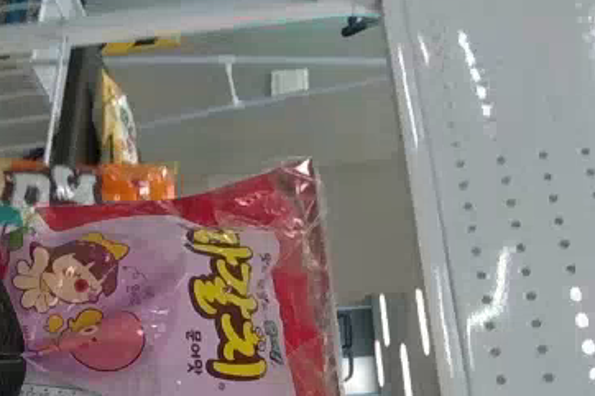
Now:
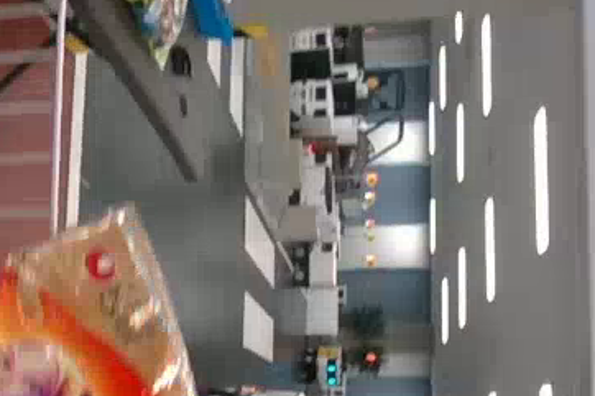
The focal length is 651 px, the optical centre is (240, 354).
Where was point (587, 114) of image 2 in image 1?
out of view
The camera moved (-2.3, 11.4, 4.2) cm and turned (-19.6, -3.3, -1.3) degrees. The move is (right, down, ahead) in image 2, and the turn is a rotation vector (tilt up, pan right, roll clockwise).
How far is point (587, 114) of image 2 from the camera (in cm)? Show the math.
In image 1: out of view, so can't triangulate
Estimated depth ≈ 27.1 cm
